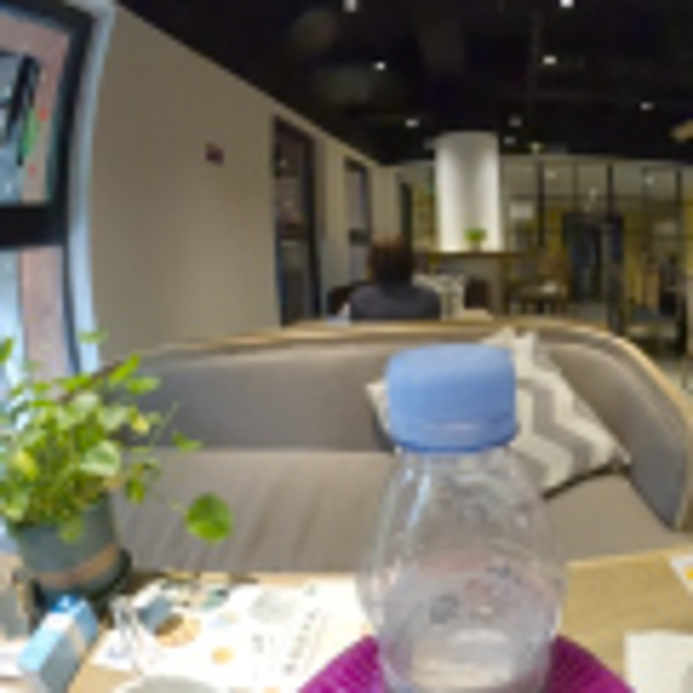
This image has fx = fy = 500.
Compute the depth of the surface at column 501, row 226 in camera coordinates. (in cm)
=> 505 cm.
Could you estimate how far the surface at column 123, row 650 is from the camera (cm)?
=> 38 cm.
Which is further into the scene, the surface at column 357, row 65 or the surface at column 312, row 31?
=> The surface at column 357, row 65.
